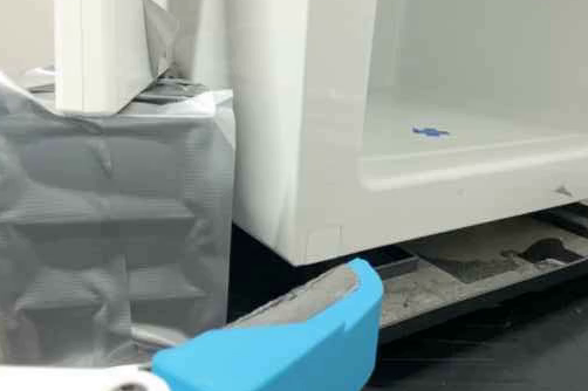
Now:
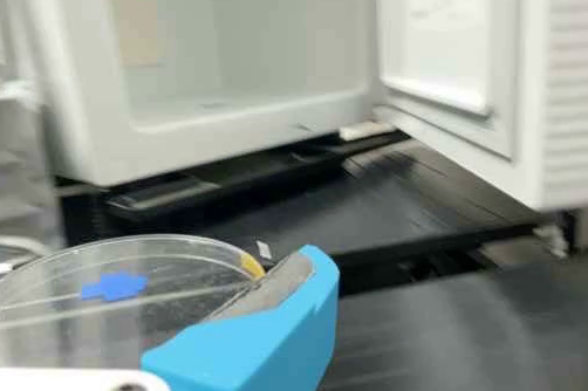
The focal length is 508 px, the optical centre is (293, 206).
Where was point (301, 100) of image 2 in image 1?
[568, 150]
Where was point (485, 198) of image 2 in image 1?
out of view
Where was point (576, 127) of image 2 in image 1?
out of view
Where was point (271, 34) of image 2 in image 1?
[493, 35]
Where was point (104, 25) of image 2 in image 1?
[365, 13]
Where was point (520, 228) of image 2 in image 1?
out of view
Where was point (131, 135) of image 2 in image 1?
[355, 191]
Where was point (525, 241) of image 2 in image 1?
out of view
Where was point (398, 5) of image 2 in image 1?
out of view
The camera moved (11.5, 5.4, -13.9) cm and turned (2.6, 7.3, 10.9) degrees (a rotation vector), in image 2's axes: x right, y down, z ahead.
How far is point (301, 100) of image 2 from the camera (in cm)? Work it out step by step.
In image 1: (568, 150)
Lens distortion: small
Without the rotation = (568, 150) rotated by (-2.6, -7.3, -10.9) degrees = (476, 134)
Shift in x = 476 - 301 = 175 px
Pixels from centre = 476 - 293 = 183 px
Depth = (focal length × move right - pixels from centre × move ahead) / shift = (508 × 11.5 - 183 × (-13.9)) / 175 = (5842 - (-2543.7)) / 175 = 8385.7 / 175 = 47.9 cm
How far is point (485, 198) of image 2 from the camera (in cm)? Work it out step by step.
In image 1: out of view, so can't triangulate
Depth ≈ 38.6 cm
